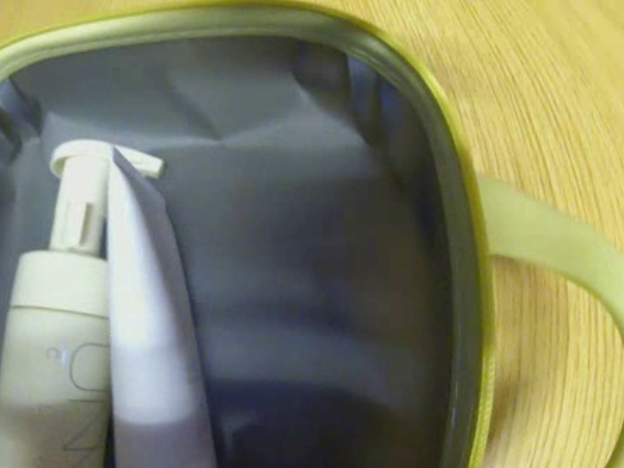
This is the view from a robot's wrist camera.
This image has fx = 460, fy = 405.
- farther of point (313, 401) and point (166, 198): Point (166, 198)
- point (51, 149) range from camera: 204mm
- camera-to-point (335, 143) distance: 185mm
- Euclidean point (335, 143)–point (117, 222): 95mm
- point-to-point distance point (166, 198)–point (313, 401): 116mm
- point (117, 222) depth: 141mm
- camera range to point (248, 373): 165mm
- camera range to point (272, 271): 178mm
